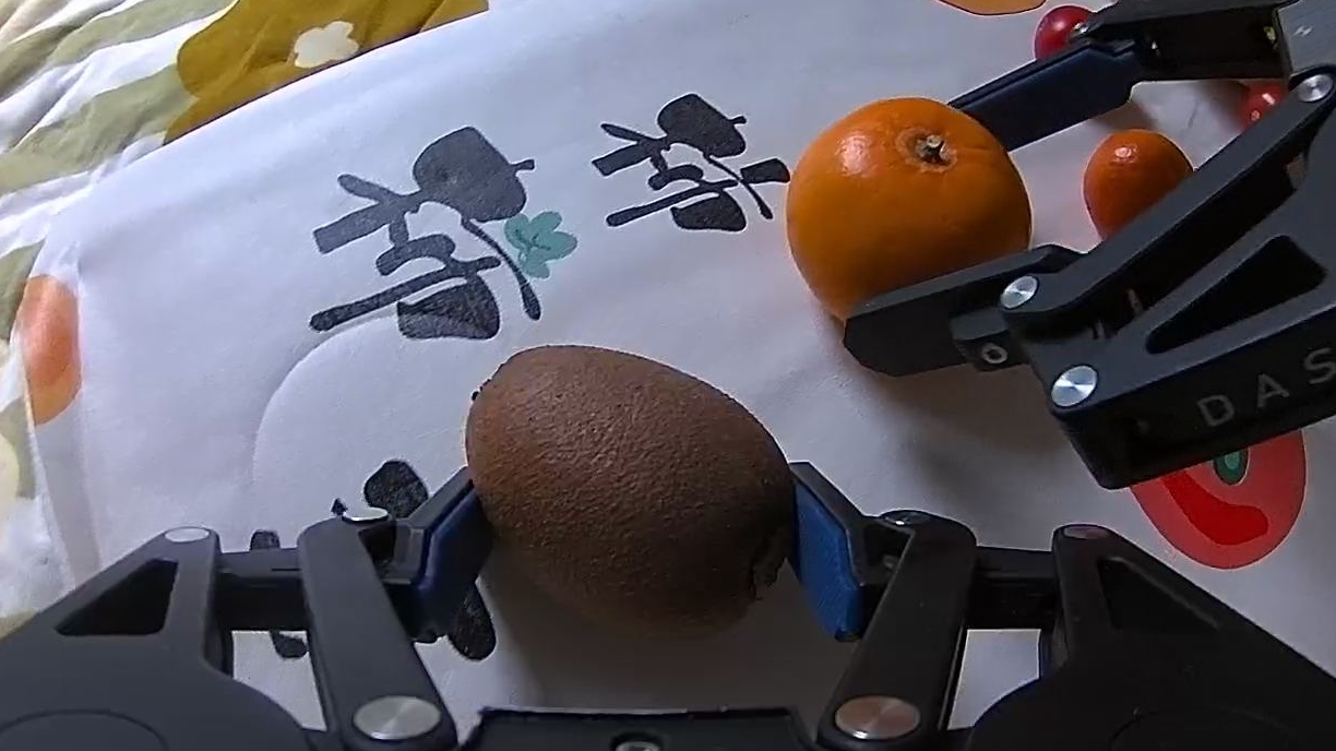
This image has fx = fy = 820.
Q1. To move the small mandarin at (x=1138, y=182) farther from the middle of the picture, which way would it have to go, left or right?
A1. Right

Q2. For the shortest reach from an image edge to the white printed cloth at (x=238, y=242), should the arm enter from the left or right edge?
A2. Left

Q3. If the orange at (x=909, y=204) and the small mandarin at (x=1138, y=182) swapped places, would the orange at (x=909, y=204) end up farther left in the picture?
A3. No

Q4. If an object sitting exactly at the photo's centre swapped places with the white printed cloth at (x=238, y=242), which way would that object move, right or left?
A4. Left

